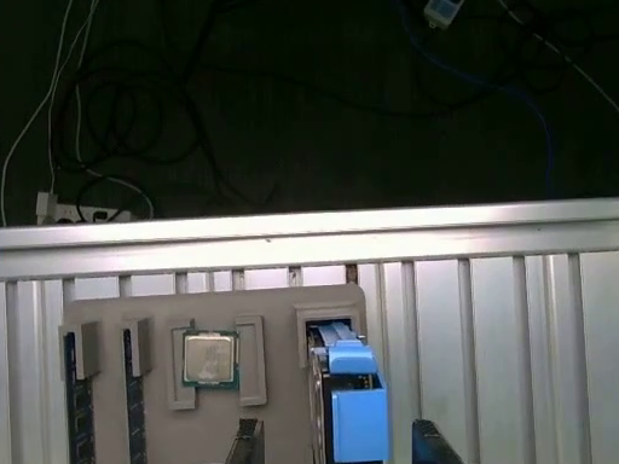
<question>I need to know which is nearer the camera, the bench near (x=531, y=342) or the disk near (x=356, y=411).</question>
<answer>The disk</answer>
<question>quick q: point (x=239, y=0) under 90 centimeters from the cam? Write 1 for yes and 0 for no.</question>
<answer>0</answer>
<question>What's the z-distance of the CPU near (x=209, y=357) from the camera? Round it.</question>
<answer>Approximately 31 centimeters</answer>
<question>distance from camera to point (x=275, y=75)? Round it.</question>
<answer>Approximately 120 centimeters</answer>
